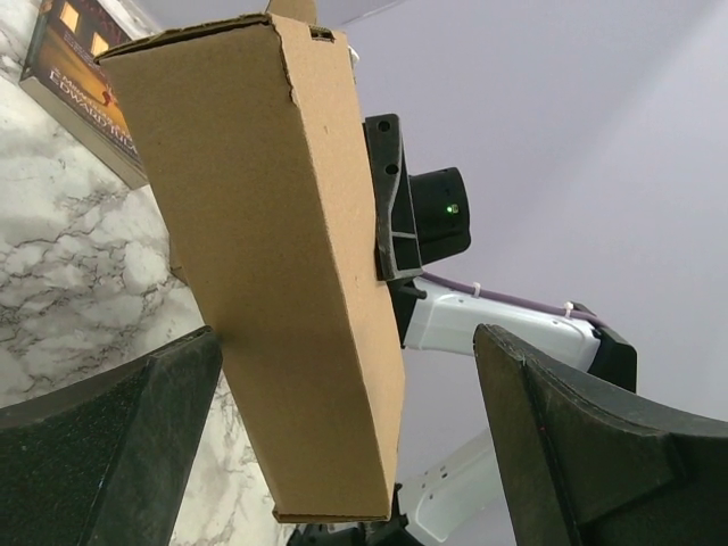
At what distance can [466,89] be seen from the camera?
2.691ft

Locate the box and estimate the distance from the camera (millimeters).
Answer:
(272, 250), 135 millimeters

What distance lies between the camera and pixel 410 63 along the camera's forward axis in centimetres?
83.3

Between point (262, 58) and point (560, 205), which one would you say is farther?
point (560, 205)

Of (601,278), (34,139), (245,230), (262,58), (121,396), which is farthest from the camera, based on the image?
(601,278)

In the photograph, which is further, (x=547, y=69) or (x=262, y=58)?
(x=547, y=69)

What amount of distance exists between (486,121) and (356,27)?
30.6 centimetres

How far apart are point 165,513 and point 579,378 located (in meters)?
0.10

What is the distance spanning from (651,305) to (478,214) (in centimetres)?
33.8

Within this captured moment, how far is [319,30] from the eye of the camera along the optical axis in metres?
0.15

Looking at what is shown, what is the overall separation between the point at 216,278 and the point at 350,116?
8.6 centimetres

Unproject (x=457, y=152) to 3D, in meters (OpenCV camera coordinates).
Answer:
(0.165, -0.232, 0.819)

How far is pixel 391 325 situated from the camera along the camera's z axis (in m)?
0.22

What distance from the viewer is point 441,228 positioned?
0.36 meters

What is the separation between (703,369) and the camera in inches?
29.90

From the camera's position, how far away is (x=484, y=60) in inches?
32.15

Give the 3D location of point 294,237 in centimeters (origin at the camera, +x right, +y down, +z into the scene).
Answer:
(-2.2, -1.2, 13.3)

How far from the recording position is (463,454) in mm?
494
